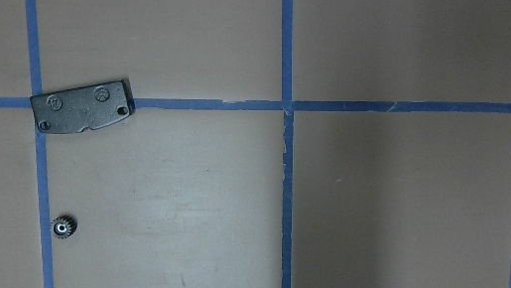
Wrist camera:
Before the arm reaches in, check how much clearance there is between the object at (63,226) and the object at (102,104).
0.082 m

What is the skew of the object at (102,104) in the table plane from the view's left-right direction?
11 degrees

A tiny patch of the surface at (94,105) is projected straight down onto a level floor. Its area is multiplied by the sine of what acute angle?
88 degrees

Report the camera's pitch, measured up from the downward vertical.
6 degrees

